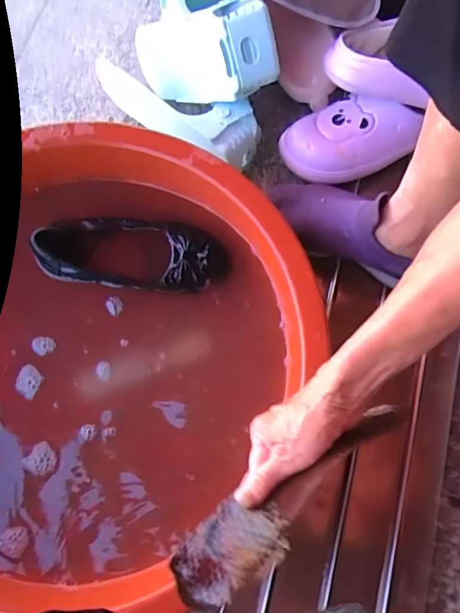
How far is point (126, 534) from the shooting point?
0.486 m

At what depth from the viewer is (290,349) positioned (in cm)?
52.4

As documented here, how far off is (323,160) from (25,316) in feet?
1.384

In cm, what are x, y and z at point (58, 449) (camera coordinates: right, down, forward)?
(-19.2, 16.0, 50.9)

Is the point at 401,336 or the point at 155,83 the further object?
the point at 155,83

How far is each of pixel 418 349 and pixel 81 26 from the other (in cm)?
78.8

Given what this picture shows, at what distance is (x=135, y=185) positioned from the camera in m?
0.583

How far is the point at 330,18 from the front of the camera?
1.749 ft

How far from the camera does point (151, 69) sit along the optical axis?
2.183 feet

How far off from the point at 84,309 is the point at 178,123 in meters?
0.264

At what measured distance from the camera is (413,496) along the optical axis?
0.559 m

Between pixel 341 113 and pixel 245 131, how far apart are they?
125 millimetres

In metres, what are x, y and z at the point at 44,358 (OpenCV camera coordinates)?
(-0.217, 0.061, 0.533)

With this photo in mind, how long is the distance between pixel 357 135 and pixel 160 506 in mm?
507

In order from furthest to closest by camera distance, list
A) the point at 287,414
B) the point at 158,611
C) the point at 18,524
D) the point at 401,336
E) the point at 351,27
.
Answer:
the point at 351,27, the point at 18,524, the point at 158,611, the point at 287,414, the point at 401,336

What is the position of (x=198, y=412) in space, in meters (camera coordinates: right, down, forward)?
(-0.036, 0.121, 0.517)

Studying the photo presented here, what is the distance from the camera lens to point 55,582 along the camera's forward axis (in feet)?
1.559

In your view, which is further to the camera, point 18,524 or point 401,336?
point 18,524

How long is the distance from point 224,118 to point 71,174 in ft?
0.673

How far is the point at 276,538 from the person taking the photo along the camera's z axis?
34.1 centimetres

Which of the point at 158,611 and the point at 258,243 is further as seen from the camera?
the point at 258,243

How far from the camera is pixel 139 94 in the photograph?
0.598 meters

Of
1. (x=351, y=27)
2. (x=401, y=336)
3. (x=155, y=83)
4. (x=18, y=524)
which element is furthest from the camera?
(x=155, y=83)
